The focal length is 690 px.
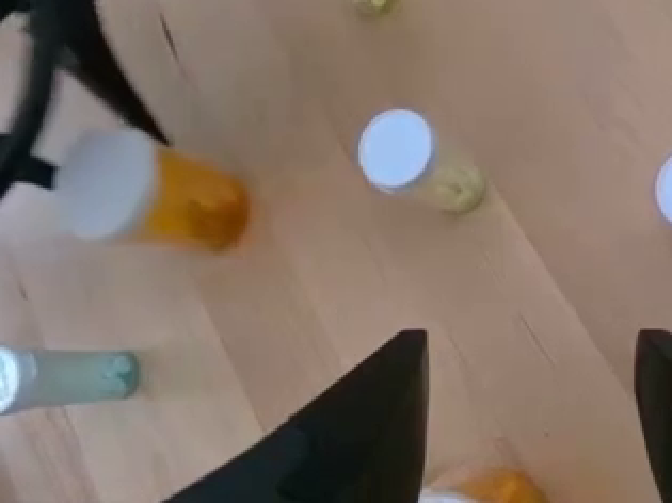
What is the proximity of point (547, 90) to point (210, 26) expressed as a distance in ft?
0.582

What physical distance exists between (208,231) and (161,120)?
0.270ft

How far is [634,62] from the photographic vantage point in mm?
246

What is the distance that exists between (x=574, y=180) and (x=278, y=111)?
143mm

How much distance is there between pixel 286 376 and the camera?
1.000ft

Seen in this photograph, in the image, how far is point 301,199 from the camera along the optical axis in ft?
1.030

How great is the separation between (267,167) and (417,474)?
9.60 inches

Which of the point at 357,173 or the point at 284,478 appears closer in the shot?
the point at 284,478

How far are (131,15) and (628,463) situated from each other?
0.326 m

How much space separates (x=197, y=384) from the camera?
328 mm

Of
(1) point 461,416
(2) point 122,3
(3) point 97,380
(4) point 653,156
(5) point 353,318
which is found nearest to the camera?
(4) point 653,156

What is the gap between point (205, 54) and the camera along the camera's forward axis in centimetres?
35.5

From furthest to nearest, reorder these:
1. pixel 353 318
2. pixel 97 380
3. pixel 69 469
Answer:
pixel 69 469 > pixel 97 380 > pixel 353 318

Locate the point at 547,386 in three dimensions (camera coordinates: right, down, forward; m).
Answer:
(0.078, 0.050, 0.247)

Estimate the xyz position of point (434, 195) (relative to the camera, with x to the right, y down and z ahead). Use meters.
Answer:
(0.036, -0.021, 0.249)

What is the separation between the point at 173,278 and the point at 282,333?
67 millimetres

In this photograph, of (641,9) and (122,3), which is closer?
(641,9)

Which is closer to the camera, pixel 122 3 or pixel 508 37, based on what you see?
pixel 508 37

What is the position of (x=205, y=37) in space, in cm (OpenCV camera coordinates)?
(-6.2, -10.6, 35.6)

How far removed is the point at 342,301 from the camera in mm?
296

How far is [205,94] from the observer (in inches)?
13.81

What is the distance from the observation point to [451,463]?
262 millimetres

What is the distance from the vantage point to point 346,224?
0.300 metres
